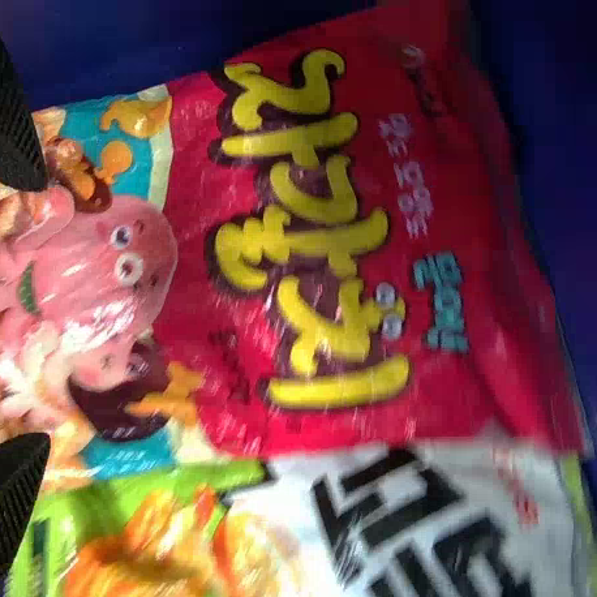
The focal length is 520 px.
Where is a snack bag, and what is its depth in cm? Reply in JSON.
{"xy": [270, 260], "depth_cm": 16.4}
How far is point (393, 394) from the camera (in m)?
0.160
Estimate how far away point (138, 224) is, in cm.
17.5
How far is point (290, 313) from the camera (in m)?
0.162
